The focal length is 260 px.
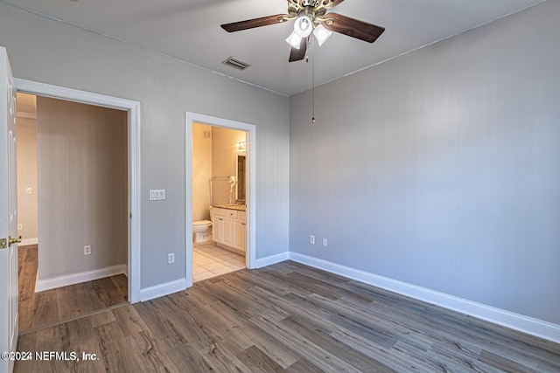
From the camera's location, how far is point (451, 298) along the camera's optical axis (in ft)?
8.63

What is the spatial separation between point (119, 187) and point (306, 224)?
9.24 feet

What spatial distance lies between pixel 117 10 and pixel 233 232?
3421 mm

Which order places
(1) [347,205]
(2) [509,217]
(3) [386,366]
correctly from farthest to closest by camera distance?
(1) [347,205] > (2) [509,217] > (3) [386,366]

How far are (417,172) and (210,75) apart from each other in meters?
2.80

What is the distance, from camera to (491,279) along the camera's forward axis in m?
2.39

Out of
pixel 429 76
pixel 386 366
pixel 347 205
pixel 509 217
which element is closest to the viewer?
pixel 386 366

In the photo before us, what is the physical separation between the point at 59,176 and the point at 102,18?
2.04m

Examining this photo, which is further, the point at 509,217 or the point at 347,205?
the point at 347,205

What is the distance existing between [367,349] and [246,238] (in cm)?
234

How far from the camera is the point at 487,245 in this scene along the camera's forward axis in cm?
241

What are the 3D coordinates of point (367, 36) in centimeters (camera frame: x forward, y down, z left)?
(188, -110, -65)

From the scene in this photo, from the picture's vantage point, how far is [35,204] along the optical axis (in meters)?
5.27

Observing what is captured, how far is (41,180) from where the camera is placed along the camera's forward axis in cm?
310

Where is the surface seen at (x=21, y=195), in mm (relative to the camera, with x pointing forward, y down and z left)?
(5156, 176, 5211)

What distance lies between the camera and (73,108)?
3309 mm

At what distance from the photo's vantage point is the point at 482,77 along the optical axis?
2.42 m

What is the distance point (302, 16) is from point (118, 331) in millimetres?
2940

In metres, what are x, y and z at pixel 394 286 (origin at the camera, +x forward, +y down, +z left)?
(3.06, 1.20, -1.37)

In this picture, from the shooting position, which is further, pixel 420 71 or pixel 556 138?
pixel 420 71

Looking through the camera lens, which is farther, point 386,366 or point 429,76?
point 429,76

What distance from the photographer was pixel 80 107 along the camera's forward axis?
335 cm

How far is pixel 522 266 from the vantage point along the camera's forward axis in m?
2.24
